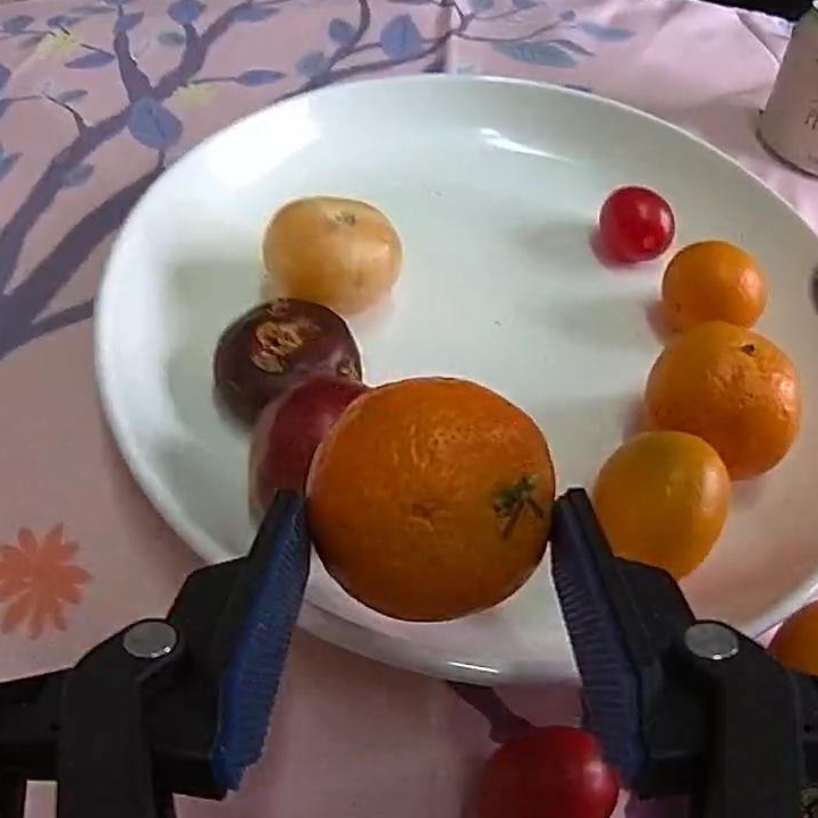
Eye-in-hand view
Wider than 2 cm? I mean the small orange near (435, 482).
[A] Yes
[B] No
A
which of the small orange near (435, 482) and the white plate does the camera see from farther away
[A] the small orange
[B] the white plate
B
